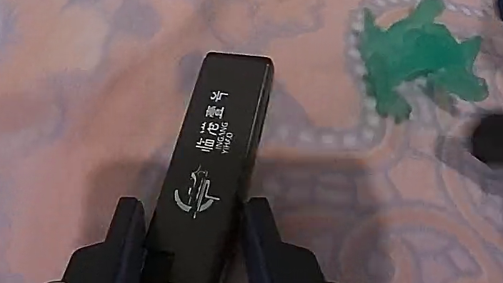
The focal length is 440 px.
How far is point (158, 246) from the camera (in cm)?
11.6
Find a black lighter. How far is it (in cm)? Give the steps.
Pixel: (193, 226)
Opposite edges: (169, 165), (247, 186)
Apparent size = √((247 − 169)² + (186 − 165)²) = 81 px
True size ≈ 2.3 cm
Distance from the camera = focal length × true size ÷ apparent size = 440 × 2.3 ÷ 81 = 12.5 cm
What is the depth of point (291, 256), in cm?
9.3
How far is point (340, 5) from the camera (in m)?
0.171
